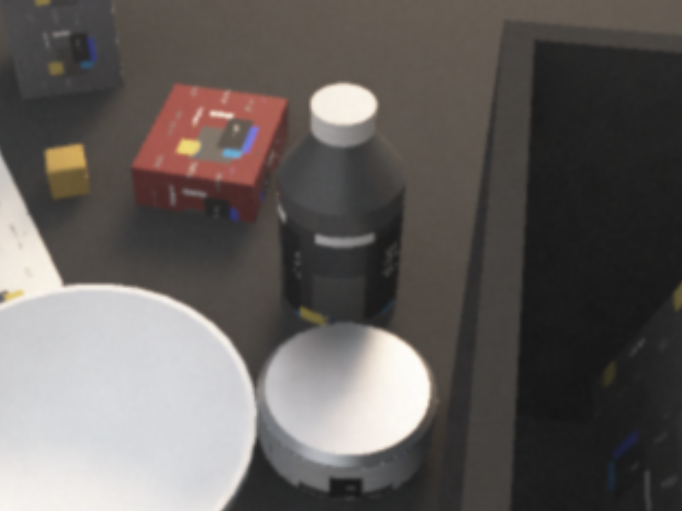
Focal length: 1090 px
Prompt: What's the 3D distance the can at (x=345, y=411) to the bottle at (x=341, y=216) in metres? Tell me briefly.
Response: I get 0.091m.

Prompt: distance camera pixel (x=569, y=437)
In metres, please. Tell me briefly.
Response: Roughly 0.536m.

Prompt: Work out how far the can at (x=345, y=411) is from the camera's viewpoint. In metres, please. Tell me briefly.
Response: It's roughly 0.504m from the lens.

